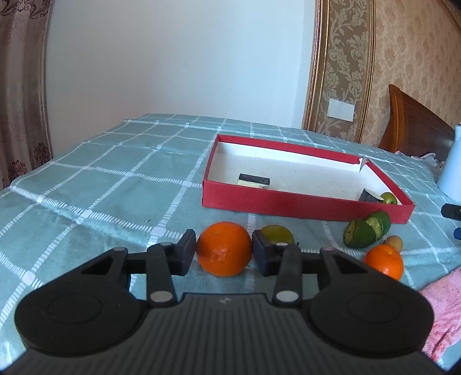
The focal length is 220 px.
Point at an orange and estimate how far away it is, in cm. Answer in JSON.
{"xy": [224, 251], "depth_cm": 12.9}
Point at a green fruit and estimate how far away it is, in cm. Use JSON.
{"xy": [359, 234], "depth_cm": 18.6}
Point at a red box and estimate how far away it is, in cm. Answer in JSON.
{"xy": [335, 178], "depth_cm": 34.9}
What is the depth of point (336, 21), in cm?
68.6
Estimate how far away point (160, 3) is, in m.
0.636
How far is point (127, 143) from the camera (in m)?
0.409
